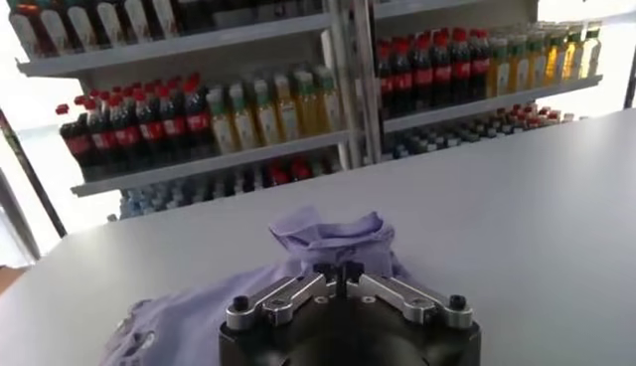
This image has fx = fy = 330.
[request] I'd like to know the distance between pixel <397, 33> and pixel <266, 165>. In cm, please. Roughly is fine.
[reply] roughly 78 centimeters
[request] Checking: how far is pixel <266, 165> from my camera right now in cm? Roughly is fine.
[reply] Roughly 127 centimeters.
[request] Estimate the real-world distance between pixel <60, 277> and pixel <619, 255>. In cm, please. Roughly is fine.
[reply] It's about 62 centimeters.
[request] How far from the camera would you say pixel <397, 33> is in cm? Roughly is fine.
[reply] Estimated at 136 centimeters.
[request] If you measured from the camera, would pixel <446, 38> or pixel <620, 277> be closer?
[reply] That's pixel <620, 277>.
